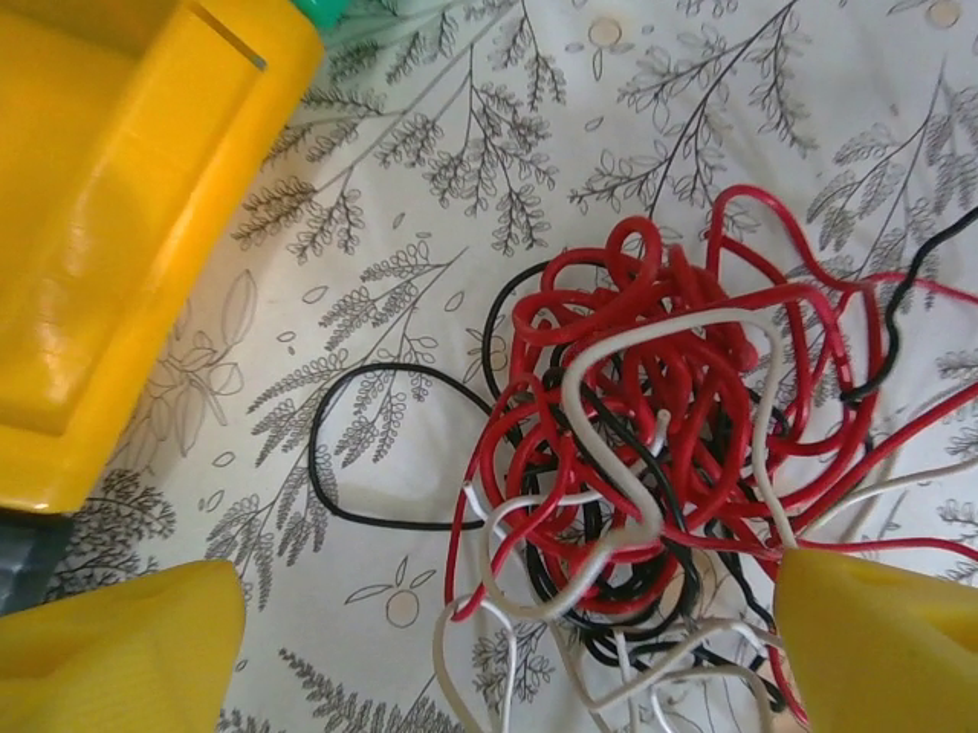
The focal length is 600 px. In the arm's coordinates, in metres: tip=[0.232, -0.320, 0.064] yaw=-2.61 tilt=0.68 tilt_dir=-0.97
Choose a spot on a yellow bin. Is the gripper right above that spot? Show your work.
Yellow bin: at (144, 107)
Spot straight below the gripper: (515, 561)
Offset right in the picture ≈ -0.072 m
Offset up in the picture ≈ 0.092 m
Picture right, in the arm's axes = (cos(yaw), sin(yaw)) = (cos(-2.61), sin(-2.61)) = (-0.862, -0.507)
Picture up, in the arm's axes = (-sin(yaw), cos(yaw)) = (0.507, -0.862)
Move = offset right * picture right + offset up * picture up = -0.072 * (-0.862, -0.507) + 0.092 * (0.507, -0.862) = (0.109, -0.043) m
Goal = tip + move = (0.232, -0.320) + (0.109, -0.043) = (0.341, -0.363) m
Length of the move = sqrt(0.109^2 + (-0.043)^2) = 0.117 m
Lined up (within 0.02 m)? 0.117 >= 0.02, so no
